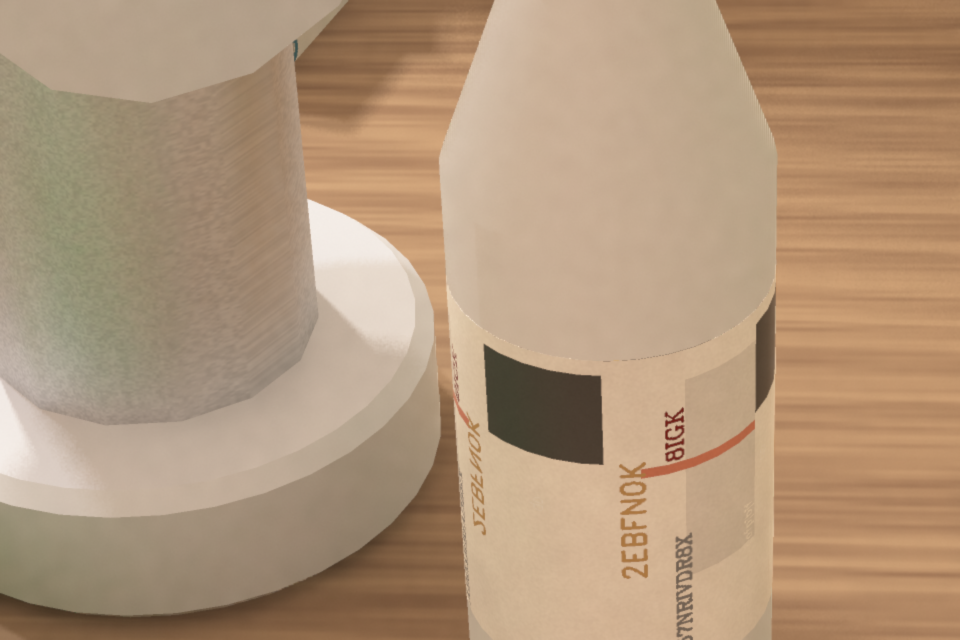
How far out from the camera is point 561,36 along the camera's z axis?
50.7 cm

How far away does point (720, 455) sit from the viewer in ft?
1.80

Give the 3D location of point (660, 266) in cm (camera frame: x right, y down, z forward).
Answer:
(3.1, -0.9, 51.9)

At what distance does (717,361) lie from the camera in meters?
0.54

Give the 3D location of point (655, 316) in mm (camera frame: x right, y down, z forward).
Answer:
(30, -1, 525)

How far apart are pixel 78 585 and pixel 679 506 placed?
156mm

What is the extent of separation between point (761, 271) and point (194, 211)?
0.462 ft

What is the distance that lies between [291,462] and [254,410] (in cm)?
1.9

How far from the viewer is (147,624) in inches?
25.71

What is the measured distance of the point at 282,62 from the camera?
63.4cm

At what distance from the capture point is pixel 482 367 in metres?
0.54

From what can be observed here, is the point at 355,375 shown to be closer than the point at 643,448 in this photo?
No

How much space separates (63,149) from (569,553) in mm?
138

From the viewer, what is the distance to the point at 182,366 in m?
0.65

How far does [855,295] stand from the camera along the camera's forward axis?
0.74 m

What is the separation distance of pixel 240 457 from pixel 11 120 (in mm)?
87

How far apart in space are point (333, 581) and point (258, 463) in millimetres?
37

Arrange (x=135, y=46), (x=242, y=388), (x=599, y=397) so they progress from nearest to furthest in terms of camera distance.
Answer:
(x=599, y=397) → (x=135, y=46) → (x=242, y=388)

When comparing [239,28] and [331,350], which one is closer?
[239,28]

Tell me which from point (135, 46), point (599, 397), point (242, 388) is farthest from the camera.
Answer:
point (242, 388)

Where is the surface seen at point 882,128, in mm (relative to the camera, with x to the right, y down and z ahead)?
(106, -50, 800)

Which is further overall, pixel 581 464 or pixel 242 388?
pixel 242 388

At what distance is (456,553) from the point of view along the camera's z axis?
0.67 m
